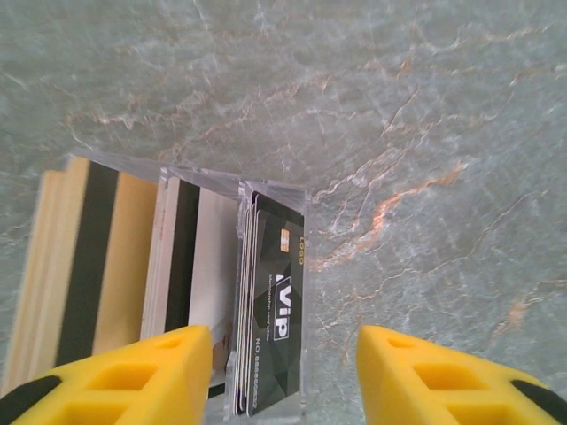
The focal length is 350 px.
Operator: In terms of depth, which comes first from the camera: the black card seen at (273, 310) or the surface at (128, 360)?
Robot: surface at (128, 360)
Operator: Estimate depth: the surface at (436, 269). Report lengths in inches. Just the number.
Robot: 8.8
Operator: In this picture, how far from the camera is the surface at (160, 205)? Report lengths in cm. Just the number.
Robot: 13.7
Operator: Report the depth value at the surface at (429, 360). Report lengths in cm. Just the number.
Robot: 7.0
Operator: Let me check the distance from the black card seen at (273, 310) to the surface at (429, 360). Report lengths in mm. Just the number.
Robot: 97
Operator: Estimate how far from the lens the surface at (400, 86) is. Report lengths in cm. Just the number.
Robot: 24.9
